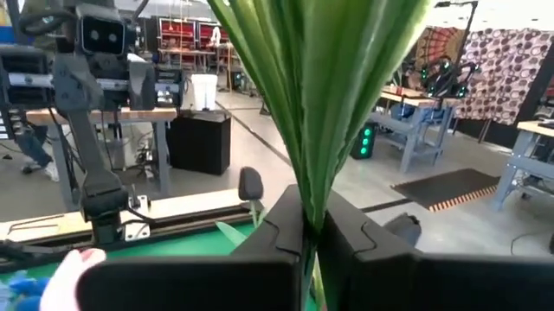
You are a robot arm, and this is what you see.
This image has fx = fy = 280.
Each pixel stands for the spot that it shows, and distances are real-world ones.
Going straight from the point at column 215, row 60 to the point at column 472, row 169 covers 444 centimeters.
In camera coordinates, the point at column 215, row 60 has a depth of 525 centimeters.
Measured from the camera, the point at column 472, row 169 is 348 centimeters away.
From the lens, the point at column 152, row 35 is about 464 centimeters away.
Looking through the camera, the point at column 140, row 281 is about 3 centimeters away.
